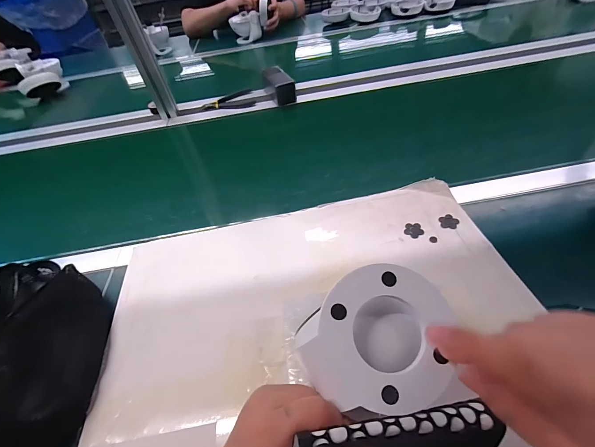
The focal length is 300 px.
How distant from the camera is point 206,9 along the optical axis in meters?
1.237

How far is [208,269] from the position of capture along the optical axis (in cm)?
40.6

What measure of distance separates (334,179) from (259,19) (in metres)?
0.941

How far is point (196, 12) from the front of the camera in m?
1.248

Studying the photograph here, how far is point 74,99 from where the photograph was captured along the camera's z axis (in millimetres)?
1041

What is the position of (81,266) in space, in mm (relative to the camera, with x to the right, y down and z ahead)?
(-295, 60, 411)

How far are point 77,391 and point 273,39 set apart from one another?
1.323m

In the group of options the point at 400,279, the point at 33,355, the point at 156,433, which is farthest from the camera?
the point at 33,355

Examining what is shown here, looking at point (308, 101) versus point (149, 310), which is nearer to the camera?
point (149, 310)

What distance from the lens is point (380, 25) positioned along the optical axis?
120.0 centimetres

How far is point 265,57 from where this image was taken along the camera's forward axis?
1.226 m

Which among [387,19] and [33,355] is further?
[387,19]

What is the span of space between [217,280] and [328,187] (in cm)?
23.9

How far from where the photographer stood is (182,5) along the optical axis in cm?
125.1

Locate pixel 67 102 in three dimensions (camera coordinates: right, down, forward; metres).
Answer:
(-0.776, -0.405, 1.031)

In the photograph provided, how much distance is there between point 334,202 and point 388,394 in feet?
1.069

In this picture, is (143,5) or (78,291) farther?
(143,5)

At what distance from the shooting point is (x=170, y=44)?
48.27 inches

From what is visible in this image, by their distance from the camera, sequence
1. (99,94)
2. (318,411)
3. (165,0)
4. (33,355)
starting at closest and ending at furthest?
(318,411) → (33,355) → (99,94) → (165,0)

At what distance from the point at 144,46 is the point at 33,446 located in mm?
733

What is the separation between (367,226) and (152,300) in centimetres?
30.5

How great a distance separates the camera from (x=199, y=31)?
1.280m

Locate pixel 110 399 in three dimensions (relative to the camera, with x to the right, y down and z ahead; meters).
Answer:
(-0.194, 0.183, 0.308)
